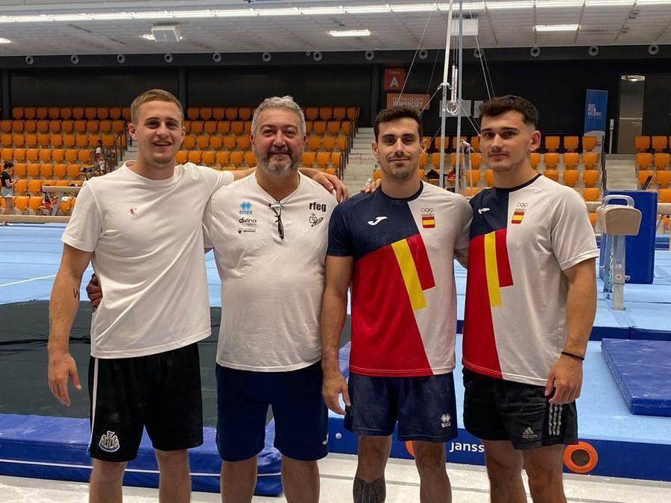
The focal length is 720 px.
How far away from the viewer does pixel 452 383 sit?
2.59 m

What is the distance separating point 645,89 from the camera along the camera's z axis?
2074 cm

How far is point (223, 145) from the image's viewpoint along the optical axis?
21001 mm

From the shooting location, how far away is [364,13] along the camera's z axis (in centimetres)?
1616

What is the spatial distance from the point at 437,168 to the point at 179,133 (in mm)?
15838

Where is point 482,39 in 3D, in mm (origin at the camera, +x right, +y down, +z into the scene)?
(3820, -5542, 18787)

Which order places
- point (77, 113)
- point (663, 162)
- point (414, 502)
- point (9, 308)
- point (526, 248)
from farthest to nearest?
point (77, 113)
point (663, 162)
point (9, 308)
point (414, 502)
point (526, 248)

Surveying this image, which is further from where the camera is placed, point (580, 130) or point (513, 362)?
point (580, 130)

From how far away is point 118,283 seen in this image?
2569 millimetres

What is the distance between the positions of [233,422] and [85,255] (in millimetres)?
803

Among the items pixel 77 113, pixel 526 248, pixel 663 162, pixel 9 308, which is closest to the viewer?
pixel 526 248

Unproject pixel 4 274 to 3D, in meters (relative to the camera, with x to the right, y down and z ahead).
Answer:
(-4.33, 0.30, 9.37)

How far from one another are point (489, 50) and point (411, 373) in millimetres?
19309

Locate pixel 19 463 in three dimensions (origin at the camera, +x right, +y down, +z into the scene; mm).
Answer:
(-1459, 981, 3307)

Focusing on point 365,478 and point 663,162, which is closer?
point 365,478

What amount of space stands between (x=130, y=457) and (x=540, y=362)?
1.48 metres

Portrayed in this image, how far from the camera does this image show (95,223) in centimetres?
252

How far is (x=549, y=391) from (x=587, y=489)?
44.2 inches

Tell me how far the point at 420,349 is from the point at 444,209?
1.65 ft

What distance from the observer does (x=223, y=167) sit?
65.1 ft

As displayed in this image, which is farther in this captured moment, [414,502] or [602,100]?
[602,100]

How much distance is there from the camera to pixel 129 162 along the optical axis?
2690 millimetres

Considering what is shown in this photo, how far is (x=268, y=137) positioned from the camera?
2566 mm
